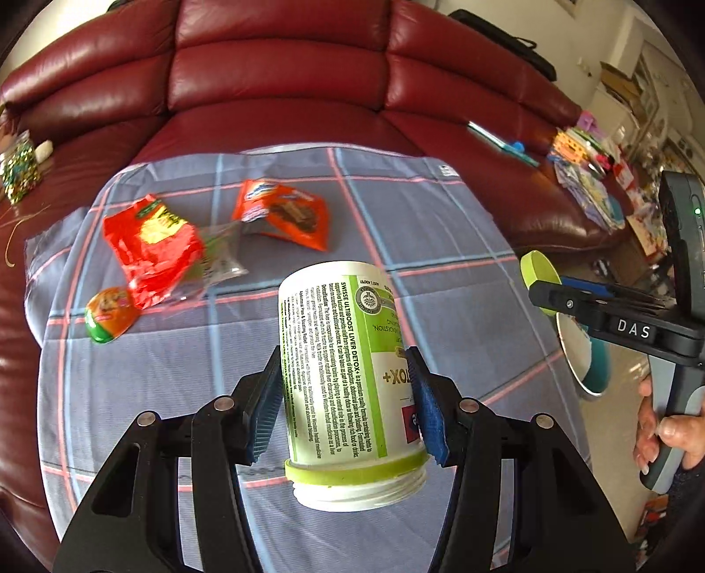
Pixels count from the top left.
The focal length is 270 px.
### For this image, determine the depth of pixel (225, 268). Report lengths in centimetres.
Looks like 19.9 cm.

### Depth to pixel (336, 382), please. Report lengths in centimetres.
Close to 8.2 cm.

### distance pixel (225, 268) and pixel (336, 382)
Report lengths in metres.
Somewhere around 0.155 m.

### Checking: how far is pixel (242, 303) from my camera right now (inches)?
Approximately 8.6 in.

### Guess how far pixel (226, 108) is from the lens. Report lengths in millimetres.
About 567 mm from the camera.

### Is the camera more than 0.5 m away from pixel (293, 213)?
no

